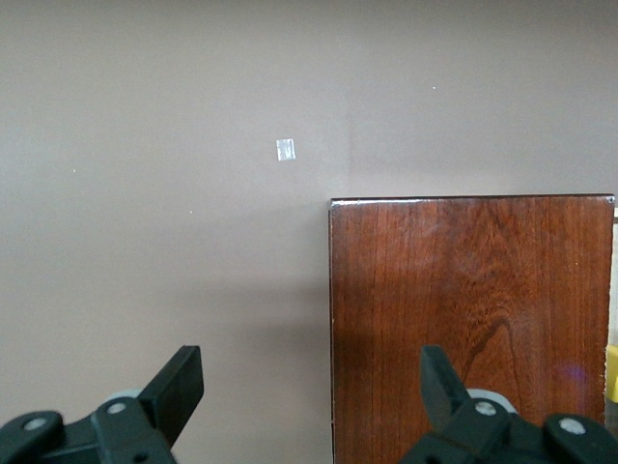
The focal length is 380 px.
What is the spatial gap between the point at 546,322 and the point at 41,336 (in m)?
0.68

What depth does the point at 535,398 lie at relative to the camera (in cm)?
34.9

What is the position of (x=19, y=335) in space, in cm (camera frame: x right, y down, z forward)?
(-44.9, 15.3, 57.0)

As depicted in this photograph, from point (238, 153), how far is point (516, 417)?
19.44 inches

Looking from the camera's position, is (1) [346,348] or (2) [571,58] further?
(2) [571,58]

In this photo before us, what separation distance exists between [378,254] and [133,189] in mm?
394

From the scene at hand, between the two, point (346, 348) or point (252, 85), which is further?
point (252, 85)

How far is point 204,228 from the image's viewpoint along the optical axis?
552mm

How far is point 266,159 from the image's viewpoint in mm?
542

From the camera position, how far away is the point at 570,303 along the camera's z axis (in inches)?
13.43

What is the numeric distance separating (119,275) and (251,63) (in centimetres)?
36.9

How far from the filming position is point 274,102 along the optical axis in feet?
1.76

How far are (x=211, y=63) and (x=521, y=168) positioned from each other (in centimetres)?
47.1

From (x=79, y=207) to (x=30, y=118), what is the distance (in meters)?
0.15

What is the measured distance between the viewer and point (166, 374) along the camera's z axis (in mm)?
130

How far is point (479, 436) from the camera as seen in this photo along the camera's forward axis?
0.09 metres

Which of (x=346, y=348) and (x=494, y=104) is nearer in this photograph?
(x=346, y=348)

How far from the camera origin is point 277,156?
542 millimetres

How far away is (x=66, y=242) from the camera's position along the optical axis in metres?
0.56

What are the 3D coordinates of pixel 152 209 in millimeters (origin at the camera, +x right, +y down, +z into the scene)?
(-236, -40, 551)

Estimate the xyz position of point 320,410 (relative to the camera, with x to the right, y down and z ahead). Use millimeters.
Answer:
(12, 266, 571)
